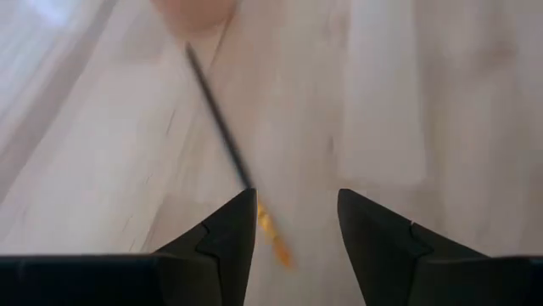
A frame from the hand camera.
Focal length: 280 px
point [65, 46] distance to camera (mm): 244
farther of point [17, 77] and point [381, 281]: point [17, 77]
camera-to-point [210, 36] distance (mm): 214
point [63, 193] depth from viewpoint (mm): 166
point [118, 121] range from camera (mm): 188
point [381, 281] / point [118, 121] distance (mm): 187
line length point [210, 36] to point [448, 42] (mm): 166
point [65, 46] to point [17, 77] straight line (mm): 47
